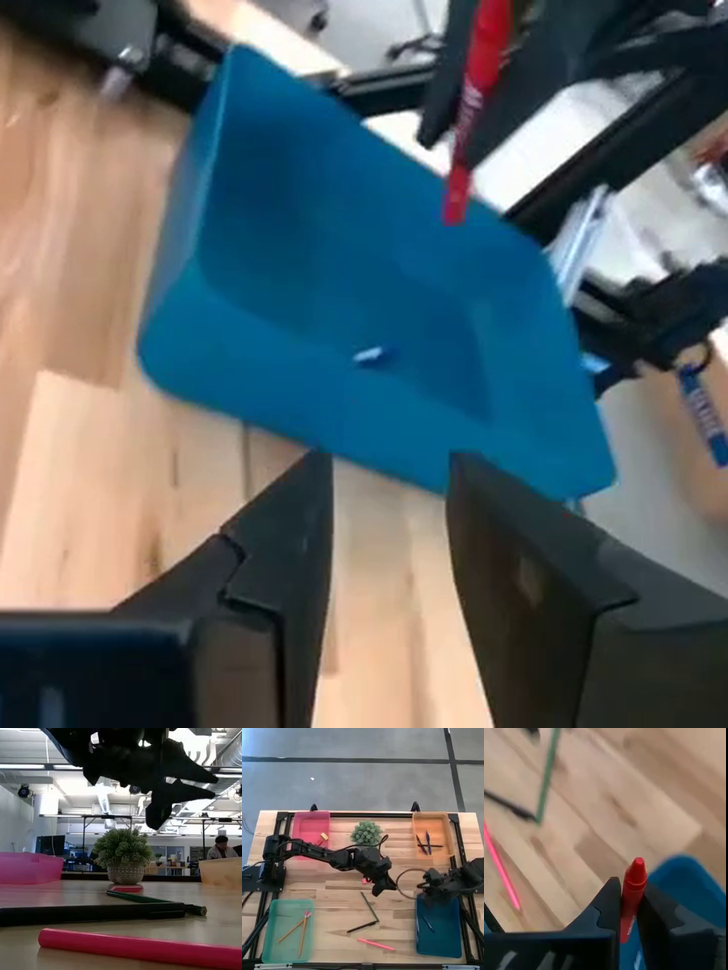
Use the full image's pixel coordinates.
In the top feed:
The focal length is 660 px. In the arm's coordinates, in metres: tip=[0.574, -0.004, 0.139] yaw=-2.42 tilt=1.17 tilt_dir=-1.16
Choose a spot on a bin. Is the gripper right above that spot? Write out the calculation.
Bin: at (294, 304)
Going straight down, the gripper lands at: (89, 692)
Offset right in the picture ~ 0.060 m
Offset up in the picture ~ 0.207 m
Picture right, in the arm's axes = (cos(yaw), sin(yaw)) = (cos(-2.42), sin(-2.42)) = (-0.751, -0.661)
Picture up, in the arm's axes = (-sin(yaw), cos(yaw)) = (0.661, -0.751)
Move = offset right * picture right + offset up * picture up = 0.060 * (-0.751, -0.661) + 0.207 * (0.661, -0.751) = (0.092, -0.195) m
Goal = tip + move = (0.574, -0.004) + (0.092, -0.195) = (0.666, -0.199) m
Length of the move = sqrt(0.092**2 + (-0.195)**2) = 0.216 m
Lined up (within 0.02 m)? 0.216 >= 0.02, so no
